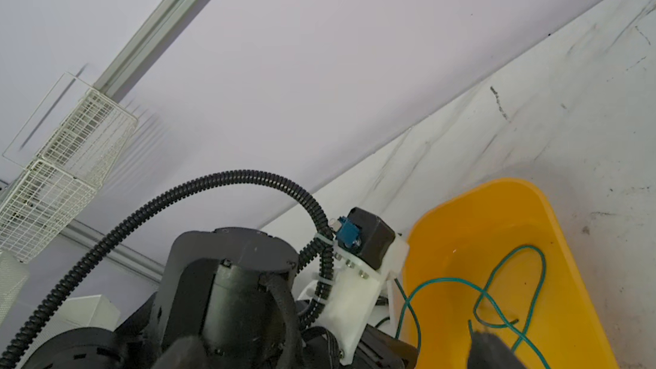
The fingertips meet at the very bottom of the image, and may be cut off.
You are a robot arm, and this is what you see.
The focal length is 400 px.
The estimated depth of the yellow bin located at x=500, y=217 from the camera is 44 cm.
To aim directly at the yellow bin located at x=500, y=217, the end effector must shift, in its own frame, down.
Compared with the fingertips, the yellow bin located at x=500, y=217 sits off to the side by 19 cm to the right.
